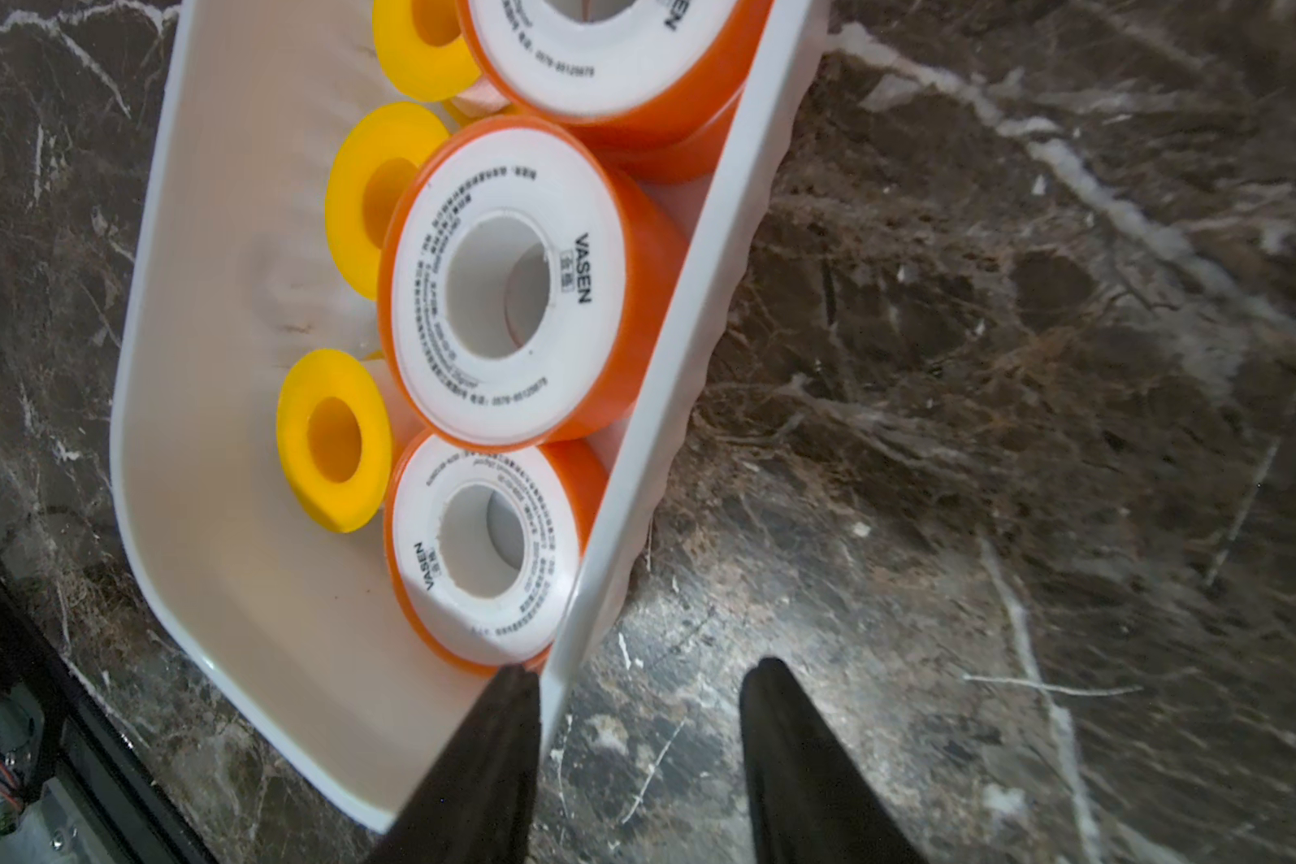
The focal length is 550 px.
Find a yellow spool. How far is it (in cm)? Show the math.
Location: (400, 132)
Opposite edges: (337, 266), (411, 104)
Size in pixels = sqrt((411 - 337)^2 + (266 - 104)^2) = 178 px
Physical size ≈ 5.4 cm
Distance = focal length * physical size / size in pixels = 550 * 5.4 / 178 = 16.7 cm
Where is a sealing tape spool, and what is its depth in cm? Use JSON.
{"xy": [482, 253], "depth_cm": 13.4}
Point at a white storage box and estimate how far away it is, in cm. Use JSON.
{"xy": [270, 596], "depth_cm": 17.2}
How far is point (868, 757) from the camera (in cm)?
14.7
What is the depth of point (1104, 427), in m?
0.125
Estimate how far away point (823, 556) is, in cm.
15.0
